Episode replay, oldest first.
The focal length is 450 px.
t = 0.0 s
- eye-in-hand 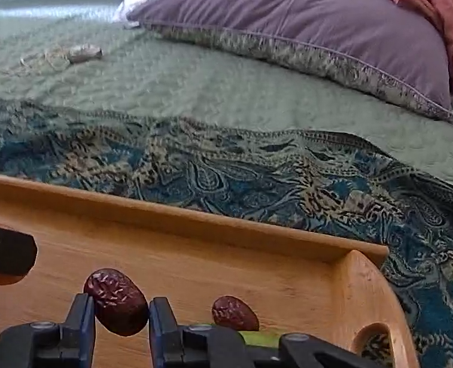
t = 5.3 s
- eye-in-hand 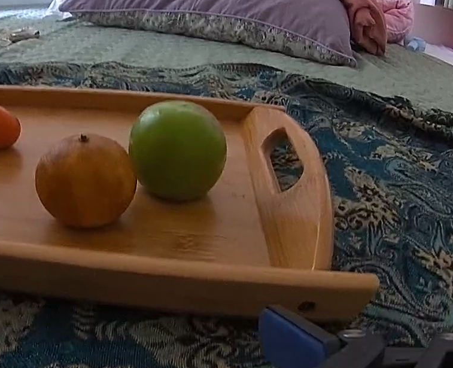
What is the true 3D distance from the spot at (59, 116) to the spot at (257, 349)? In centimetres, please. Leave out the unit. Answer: 27.7
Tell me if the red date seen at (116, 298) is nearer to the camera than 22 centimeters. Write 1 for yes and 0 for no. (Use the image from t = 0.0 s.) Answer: 1
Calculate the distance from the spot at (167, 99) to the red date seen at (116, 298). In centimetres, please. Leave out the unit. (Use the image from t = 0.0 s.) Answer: 48.6
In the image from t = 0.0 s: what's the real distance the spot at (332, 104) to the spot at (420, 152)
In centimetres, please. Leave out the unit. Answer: 16.9
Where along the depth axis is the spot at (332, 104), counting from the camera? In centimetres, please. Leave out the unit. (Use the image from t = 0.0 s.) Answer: 66.8
